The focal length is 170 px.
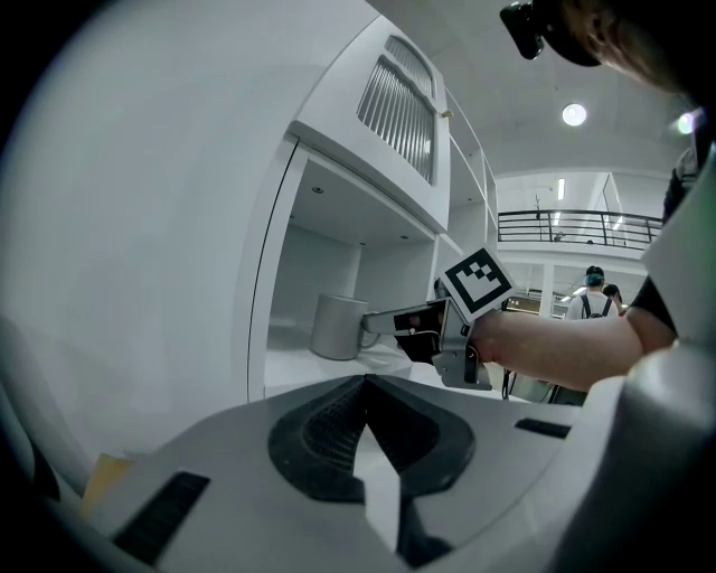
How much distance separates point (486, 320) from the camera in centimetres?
15.5

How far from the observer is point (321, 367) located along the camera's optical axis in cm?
21.0

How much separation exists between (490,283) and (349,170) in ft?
0.630

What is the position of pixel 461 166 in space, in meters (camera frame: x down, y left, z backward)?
(-0.395, -0.327, -0.425)

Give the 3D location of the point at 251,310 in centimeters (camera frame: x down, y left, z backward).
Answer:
(1.9, 9.1, -12.6)

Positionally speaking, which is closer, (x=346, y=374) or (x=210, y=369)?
(x=210, y=369)

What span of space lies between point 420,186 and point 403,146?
0.068m

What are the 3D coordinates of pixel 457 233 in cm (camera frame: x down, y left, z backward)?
(-23.3, -41.1, -63.9)

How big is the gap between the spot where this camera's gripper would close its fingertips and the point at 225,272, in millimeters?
132

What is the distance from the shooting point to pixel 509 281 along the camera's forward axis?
0.430 feet

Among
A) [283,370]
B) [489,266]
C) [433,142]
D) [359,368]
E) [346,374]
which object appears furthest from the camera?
[433,142]

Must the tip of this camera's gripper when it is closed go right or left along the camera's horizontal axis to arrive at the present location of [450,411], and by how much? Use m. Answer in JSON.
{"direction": "right", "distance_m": 0.031}

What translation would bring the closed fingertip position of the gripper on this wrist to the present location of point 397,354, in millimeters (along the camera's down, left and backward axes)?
(76, -66, -205)

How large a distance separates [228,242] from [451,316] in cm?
21.0

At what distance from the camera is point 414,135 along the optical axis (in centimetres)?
22.1

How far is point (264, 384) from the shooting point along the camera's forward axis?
142mm

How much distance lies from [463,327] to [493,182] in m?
1.099

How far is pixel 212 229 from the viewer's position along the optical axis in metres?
0.102

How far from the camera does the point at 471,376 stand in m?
0.158

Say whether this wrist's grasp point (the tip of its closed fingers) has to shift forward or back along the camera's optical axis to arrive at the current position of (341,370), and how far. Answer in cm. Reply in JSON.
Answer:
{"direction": "forward", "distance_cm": 10.1}

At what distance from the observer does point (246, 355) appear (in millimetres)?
126

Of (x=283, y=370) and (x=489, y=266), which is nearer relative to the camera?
(x=489, y=266)

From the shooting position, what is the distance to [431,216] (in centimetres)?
25.5

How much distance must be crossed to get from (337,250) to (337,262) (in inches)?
1.25

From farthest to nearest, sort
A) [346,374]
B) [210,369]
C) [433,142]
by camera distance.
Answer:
[433,142] → [346,374] → [210,369]

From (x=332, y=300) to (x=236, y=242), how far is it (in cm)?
14.6

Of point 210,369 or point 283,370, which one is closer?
point 210,369
